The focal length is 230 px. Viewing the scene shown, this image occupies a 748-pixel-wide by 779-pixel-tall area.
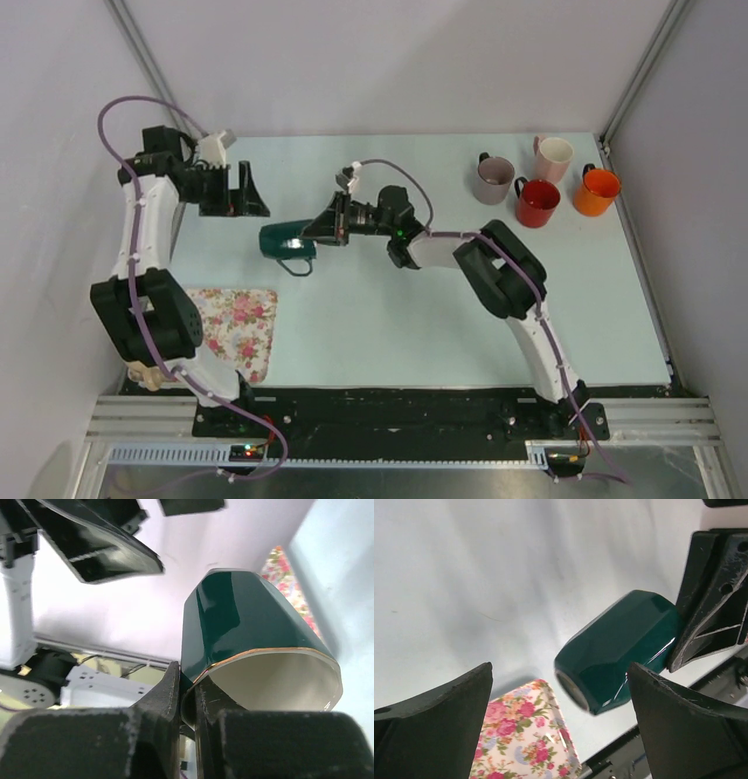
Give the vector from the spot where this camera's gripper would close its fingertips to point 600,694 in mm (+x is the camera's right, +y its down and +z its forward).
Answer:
(31, 23, 26)

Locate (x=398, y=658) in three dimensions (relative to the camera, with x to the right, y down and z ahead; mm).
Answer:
(-198, 22, 272)

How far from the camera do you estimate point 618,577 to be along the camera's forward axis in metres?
0.380

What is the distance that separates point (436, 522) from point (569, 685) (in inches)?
9.53

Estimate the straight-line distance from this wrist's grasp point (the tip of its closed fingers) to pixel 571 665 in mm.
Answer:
33

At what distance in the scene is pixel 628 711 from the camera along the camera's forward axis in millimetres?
454

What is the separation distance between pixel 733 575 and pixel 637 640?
93 millimetres

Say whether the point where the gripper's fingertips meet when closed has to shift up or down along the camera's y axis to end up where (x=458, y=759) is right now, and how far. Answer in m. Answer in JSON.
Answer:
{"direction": "down", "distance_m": 0.035}

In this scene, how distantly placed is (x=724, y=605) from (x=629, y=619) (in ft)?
0.308

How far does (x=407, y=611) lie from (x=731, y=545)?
1.092 ft

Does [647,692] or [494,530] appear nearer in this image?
[647,692]

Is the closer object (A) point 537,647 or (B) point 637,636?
(B) point 637,636

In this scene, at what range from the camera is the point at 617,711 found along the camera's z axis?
17.36 inches

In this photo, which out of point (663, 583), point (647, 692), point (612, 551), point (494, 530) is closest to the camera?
point (647, 692)

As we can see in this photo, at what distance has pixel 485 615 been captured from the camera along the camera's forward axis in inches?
12.00

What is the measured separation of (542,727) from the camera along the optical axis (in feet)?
1.221

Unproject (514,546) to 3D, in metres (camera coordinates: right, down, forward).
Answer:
(-0.065, -0.126, 0.303)

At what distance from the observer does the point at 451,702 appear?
0.095 metres

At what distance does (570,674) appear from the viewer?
0.180 meters

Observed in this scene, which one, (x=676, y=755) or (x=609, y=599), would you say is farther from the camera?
(x=609, y=599)

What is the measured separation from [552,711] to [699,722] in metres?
0.322

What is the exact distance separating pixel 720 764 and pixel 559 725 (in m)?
0.339

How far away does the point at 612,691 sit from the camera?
176 millimetres

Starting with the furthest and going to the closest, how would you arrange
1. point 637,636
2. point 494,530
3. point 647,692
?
1. point 494,530
2. point 637,636
3. point 647,692

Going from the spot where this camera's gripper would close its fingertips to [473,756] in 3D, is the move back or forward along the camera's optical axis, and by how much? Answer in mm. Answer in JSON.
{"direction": "back", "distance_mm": 30}

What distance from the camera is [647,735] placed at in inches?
4.52

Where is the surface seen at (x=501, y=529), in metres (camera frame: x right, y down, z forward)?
(-0.079, -0.144, 0.293)
